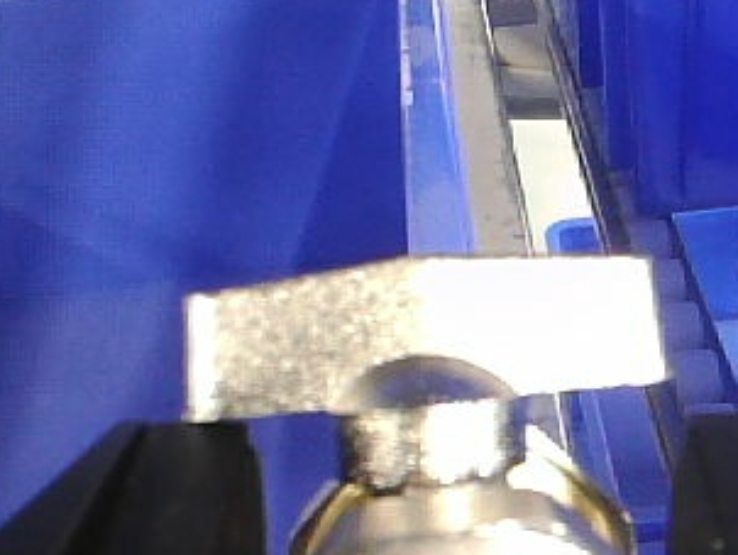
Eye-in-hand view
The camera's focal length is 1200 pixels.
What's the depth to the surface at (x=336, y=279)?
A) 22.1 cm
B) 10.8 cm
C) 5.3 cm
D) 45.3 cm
B)
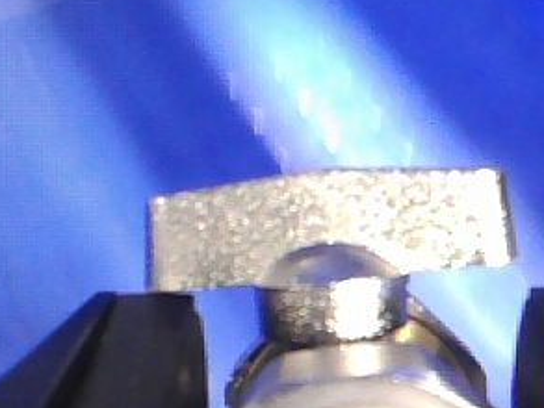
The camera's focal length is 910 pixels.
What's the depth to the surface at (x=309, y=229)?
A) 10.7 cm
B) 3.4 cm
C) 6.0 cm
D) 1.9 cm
A)
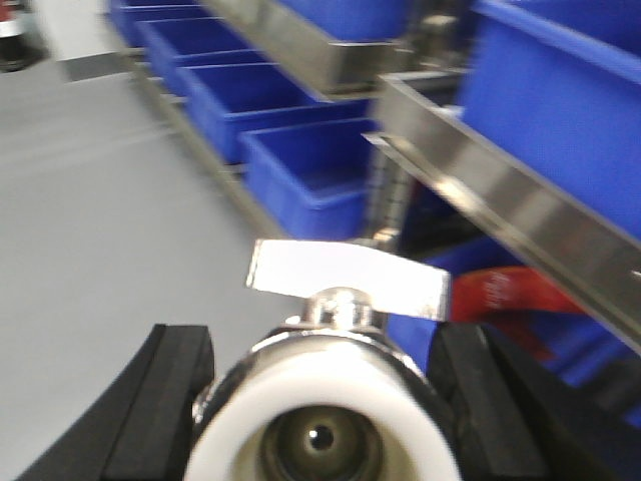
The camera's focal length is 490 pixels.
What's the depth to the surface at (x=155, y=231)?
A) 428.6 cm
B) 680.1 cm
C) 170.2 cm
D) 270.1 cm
C)
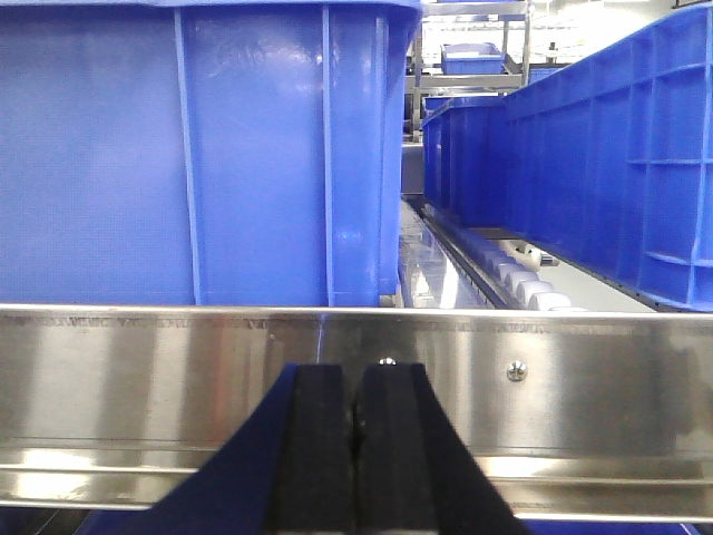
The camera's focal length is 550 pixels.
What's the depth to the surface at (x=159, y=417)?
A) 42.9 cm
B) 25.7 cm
B)
